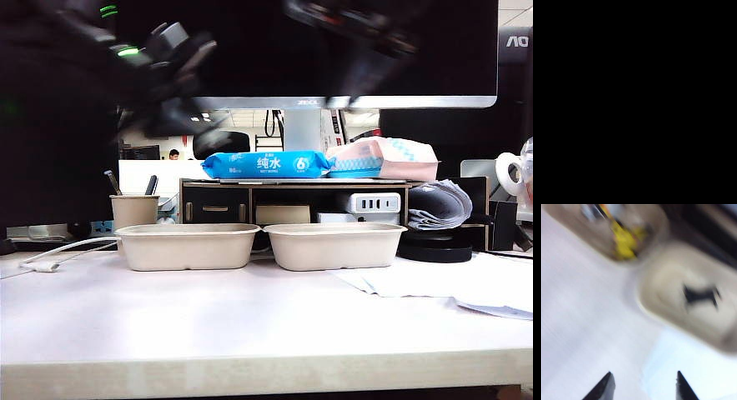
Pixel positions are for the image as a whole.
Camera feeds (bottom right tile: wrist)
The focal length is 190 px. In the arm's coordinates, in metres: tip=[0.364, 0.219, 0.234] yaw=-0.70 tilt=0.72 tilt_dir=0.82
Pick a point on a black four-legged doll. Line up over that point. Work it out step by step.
Black four-legged doll: pixel (699, 296)
Going straight down, the gripper lands at: (653, 346)
Error right in the picture ≈ 0.072 m
Error up in the picture ≈ 0.079 m
Picture right, in the arm's axes = (cos(yaw), sin(yaw)) = (cos(-0.70), sin(-0.70)) = (0.765, -0.644)
Picture up, in the arm's axes = (-sin(yaw), cos(yaw)) = (0.644, 0.765)
Move = error right * picture right + error up * picture up = 0.072 * (0.765, -0.644) + 0.079 * (0.644, 0.765) = (0.106, 0.014) m
Target = tip + move = (0.364, 0.219) + (0.106, 0.014) = (0.470, 0.233) m
Length of the move = sqrt(0.106^2 + 0.014^2) = 0.107 m
Lined up already (within 0.02 m)? 0.107 >= 0.02, so no
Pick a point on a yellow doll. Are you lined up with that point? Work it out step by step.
Yellow doll: pixel (625, 242)
Going straight down, the gripper lands at: (653, 346)
Error right in the picture ≈ -0.046 m
Error up in the picture ≈ 0.155 m
Picture right, in the arm's axes = (cos(yaw), sin(yaw)) = (cos(-0.70), sin(-0.70)) = (0.765, -0.644)
Picture up, in the arm's axes = (-sin(yaw), cos(yaw)) = (0.644, 0.765)
Move = error right * picture right + error up * picture up = -0.046 * (0.765, -0.644) + 0.155 * (0.644, 0.765) = (0.065, 0.148) m
Target = tip + move = (0.364, 0.219) + (0.065, 0.148) = (0.429, 0.367) m
Length of the move = sqrt(0.065^2 + 0.148^2) = 0.162 m
Lined up (within 0.02 m)? 0.162 >= 0.02, so no
